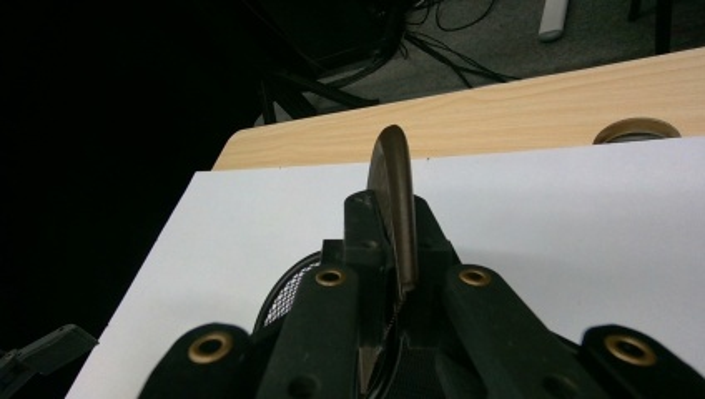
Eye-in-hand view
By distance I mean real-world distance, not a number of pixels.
d(pixel (213,107), pixel (35,344)) ... 1287 millimetres
pixel (255,135) distance to camera ... 570 millimetres
Distance (pixel (524,158), pixel (517,138)) ... 46 millimetres
depth reading for pixel (517,138) ... 310 millimetres
pixel (236,258)–pixel (677,238) distance ... 370 millimetres
distant one of pixel (236,258), pixel (35,344) ... pixel (236,258)
